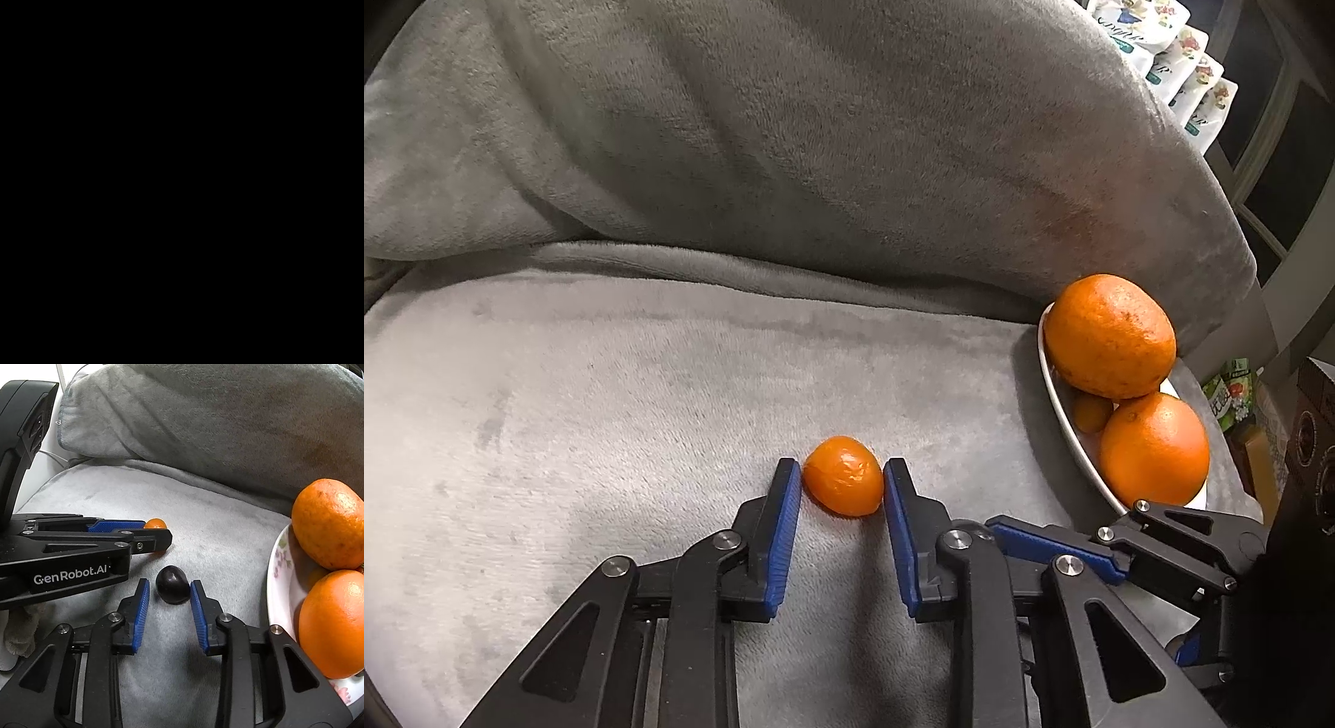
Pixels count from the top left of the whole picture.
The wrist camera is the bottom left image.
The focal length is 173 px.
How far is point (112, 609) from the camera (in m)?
0.126
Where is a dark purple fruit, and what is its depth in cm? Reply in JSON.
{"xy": [172, 588], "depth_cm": 11.3}
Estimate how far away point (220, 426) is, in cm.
13.9
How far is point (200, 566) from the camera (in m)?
0.141
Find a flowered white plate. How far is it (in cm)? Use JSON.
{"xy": [278, 588], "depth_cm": 9.4}
